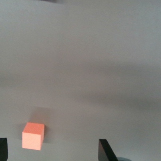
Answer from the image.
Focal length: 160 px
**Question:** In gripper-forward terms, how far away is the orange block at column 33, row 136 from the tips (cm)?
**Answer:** 31.9 cm forward.

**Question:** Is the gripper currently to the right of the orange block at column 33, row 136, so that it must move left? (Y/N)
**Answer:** Y

